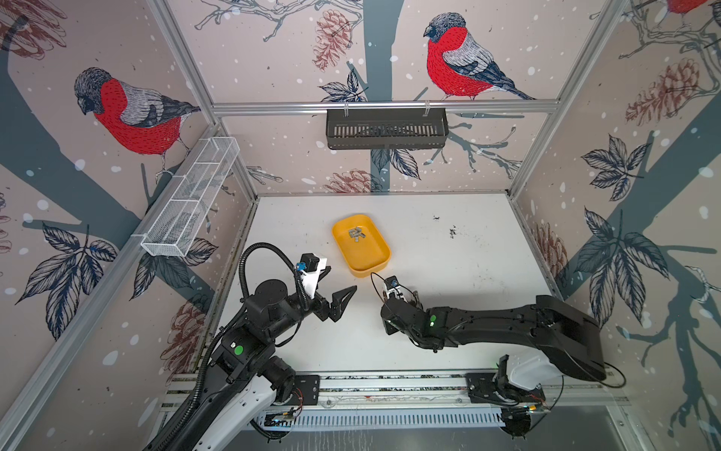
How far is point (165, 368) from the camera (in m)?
0.751
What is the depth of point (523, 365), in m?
0.576
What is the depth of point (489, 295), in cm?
94.3
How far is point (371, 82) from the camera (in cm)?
91.9
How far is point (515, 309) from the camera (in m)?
0.506
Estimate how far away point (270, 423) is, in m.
0.728
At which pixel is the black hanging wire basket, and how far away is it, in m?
(427, 128), 0.952 m
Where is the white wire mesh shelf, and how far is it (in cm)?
(172, 233), 71.1 cm
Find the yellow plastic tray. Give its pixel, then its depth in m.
(366, 253), 1.035 m
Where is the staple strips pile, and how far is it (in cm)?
(356, 232), 109.4 cm
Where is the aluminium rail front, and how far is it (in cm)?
(431, 391), 75.9 cm
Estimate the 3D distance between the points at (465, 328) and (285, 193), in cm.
97.7
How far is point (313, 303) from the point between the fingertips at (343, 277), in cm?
10.8
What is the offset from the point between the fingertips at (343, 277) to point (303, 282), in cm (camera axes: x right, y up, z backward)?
-7.3, 1.4, 10.3
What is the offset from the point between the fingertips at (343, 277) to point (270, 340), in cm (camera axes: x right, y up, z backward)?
-12.1, -8.0, 16.1
